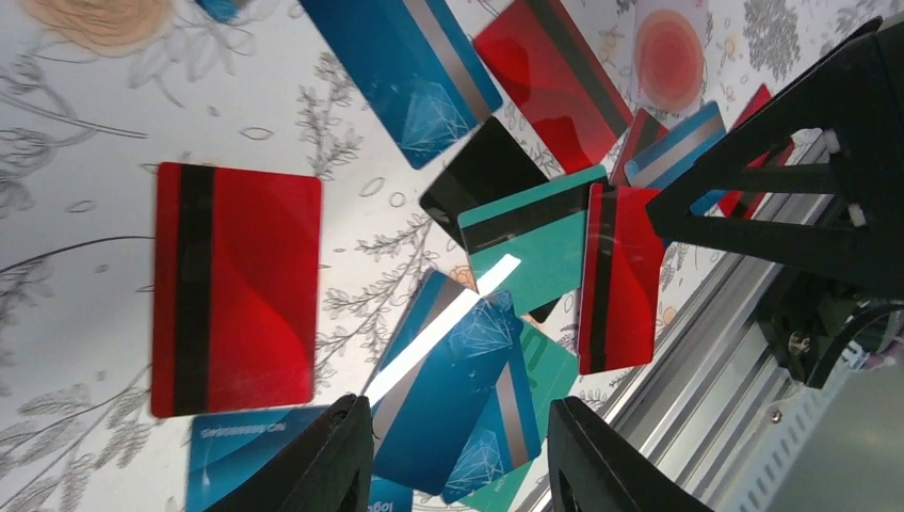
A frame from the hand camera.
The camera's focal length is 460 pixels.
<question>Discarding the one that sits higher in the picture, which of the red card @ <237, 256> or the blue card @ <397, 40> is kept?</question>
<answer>The red card</answer>
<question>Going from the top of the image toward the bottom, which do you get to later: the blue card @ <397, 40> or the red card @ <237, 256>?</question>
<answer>The red card</answer>
